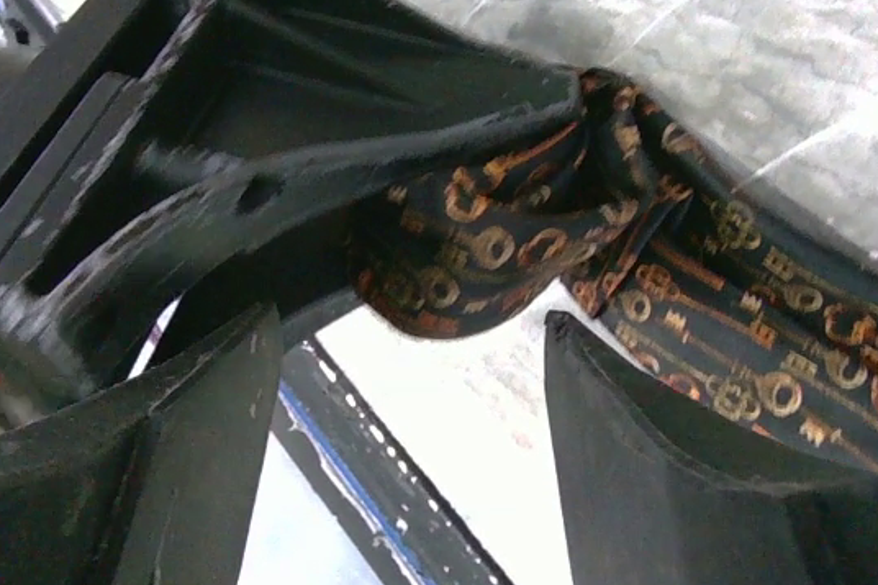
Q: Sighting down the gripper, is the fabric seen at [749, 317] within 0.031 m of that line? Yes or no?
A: no
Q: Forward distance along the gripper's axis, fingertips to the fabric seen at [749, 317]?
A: about 7 mm
